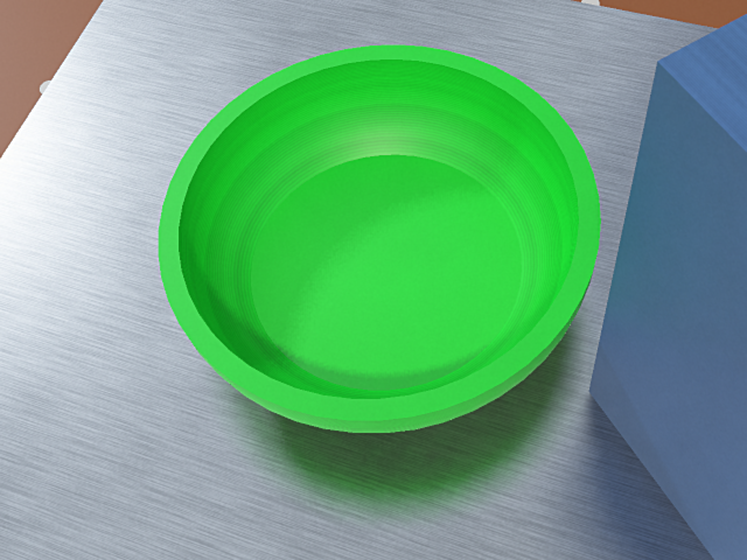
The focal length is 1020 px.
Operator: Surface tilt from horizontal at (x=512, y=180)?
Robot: ~46°
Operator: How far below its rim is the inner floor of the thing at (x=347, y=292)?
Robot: ~1.0 inches
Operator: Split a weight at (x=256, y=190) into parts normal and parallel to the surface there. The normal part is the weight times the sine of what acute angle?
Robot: ~43°
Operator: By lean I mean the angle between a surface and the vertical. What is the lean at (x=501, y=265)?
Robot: ~90°
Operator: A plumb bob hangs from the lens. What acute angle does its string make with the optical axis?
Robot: ~30°
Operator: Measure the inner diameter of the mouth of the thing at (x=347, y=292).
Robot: ~3.7 inches
